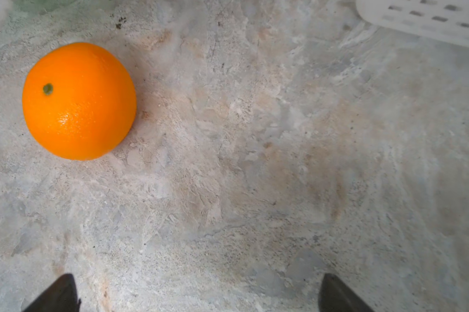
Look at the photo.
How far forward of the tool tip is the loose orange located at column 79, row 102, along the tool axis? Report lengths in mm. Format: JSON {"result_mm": 97}
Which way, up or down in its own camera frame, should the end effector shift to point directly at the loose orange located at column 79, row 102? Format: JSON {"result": "up"}
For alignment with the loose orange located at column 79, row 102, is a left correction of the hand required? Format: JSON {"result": true}
